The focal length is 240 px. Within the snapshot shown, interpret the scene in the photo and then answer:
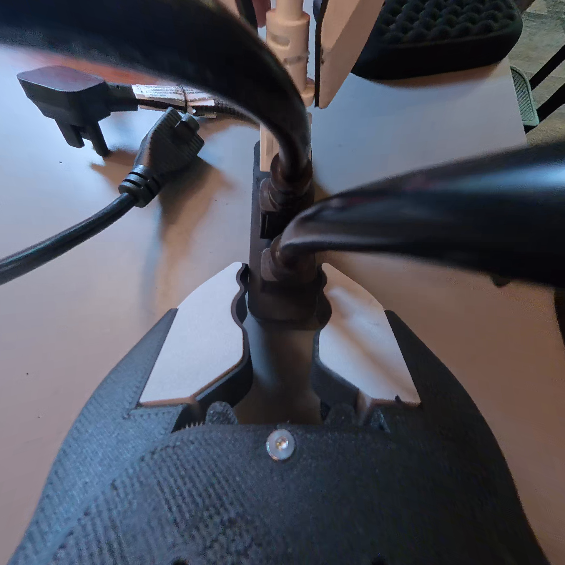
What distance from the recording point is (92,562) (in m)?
0.036

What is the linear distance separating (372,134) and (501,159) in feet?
0.637

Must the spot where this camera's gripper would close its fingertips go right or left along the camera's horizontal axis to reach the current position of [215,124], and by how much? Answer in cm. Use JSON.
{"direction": "left", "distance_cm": 5.2}

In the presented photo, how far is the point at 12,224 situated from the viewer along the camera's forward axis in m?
0.153

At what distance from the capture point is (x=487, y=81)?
0.709 ft

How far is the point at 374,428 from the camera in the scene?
62mm

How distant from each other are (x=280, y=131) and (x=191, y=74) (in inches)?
0.89

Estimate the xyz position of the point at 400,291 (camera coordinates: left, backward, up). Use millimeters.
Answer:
(-80, -161, -6)

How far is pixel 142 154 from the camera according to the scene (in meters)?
0.141

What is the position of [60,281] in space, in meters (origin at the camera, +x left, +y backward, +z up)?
(0.138, -0.147, 0.001)

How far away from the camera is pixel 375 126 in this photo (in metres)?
0.195

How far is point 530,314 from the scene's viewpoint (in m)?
0.163

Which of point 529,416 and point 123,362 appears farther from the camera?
point 529,416

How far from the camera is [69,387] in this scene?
13.3 centimetres

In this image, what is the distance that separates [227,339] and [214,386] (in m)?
0.017

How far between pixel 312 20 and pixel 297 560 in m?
0.342

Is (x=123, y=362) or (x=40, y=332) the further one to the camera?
(x=40, y=332)

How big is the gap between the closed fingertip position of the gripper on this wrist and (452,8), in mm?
279

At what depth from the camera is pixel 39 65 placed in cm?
18.6

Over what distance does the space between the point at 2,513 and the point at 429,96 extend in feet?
1.294

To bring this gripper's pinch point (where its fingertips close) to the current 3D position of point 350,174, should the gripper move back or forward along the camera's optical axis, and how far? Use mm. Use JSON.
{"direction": "forward", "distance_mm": 38}

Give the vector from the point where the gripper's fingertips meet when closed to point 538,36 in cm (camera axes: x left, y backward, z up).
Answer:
(-150.4, -124.7, 143.4)

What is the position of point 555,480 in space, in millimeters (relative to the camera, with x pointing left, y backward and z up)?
(-159, -138, -115)

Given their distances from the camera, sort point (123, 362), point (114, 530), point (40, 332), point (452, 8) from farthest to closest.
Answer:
point (452, 8), point (40, 332), point (123, 362), point (114, 530)

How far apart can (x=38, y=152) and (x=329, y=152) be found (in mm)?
211

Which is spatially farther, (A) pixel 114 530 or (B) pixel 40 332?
(B) pixel 40 332

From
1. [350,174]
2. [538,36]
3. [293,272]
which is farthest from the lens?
[538,36]
